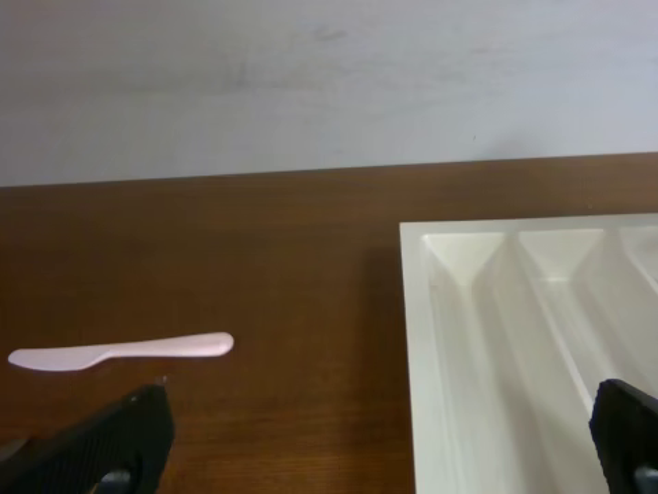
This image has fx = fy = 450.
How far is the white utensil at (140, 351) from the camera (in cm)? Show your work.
Physical size: about 17.0 cm
Edges: (11, 362), (231, 344)
Size in the image = sqrt((231 - 11)^2 + (362 - 344)^2) = 221 px
Distance from the camera = focal length * physical size / size in the image = 450 * 17.0 / 221 = 34.6 cm
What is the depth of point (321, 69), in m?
0.55
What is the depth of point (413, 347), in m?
0.27
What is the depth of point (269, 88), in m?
0.56
